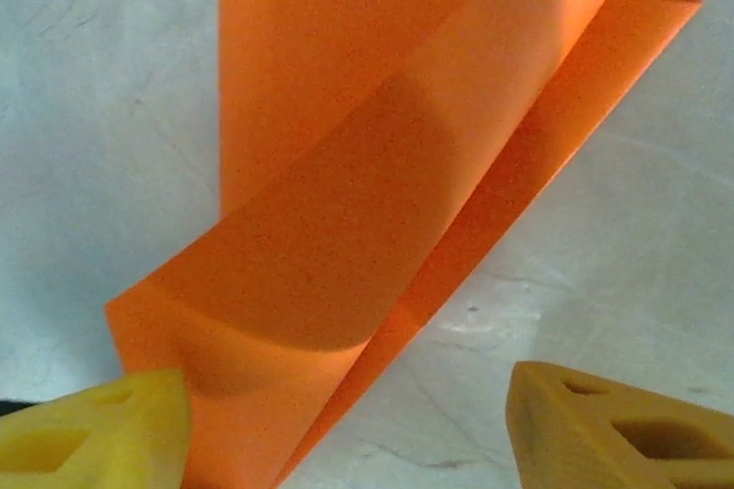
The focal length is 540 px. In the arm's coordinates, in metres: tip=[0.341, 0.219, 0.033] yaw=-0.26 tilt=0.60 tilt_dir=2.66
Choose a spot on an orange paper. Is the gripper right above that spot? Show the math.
Orange paper: at (404, 100)
Going straight down, the gripper lands at: (393, 345)
Gap right in the image ≈ 0.007 m
Gap up in the image ≈ 0.051 m
Image right, in the arm's axes = (cos(yaw), sin(yaw)) = (cos(-0.26), sin(-0.26)) = (0.966, -0.257)
Image up, in the arm's axes = (-sin(yaw), cos(yaw)) = (0.257, 0.966)
Move = gap right · image right + gap up · image up = 0.007 · (0.966, -0.257) + 0.051 · (0.257, 0.966) = (0.020, 0.047) m
Goal = tip + move = (0.341, 0.219) + (0.020, 0.047) = (0.361, 0.266) m
Distance to move = √(0.020² + 0.047²) = 0.051 m
Lined up (within 0.02 m)? 0.051 ≥ 0.02, so no
